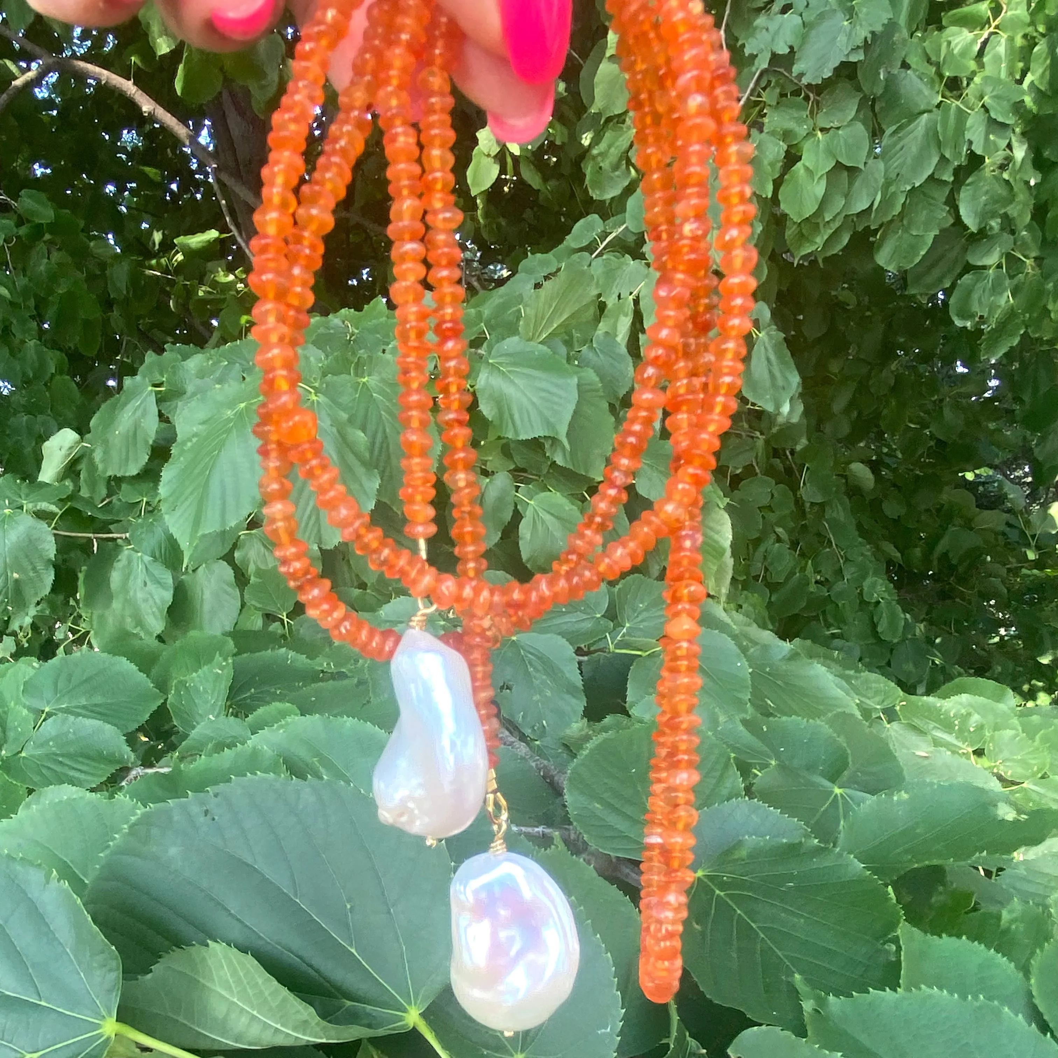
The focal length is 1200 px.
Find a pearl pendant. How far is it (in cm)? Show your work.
Pixel: (432, 743)
Edges: (428, 633), (432, 836)
Size in the image = sqrt((432 - 428)^2 + (836 - 633)^2) = 203 px
Real size: about 2.6 cm
Distance from the camera = focal length * real size / size in the image = 1200 * 2.6 / 203 = 15.4 cm
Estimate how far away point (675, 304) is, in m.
0.16
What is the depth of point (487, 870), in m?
0.16
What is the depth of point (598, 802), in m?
0.19
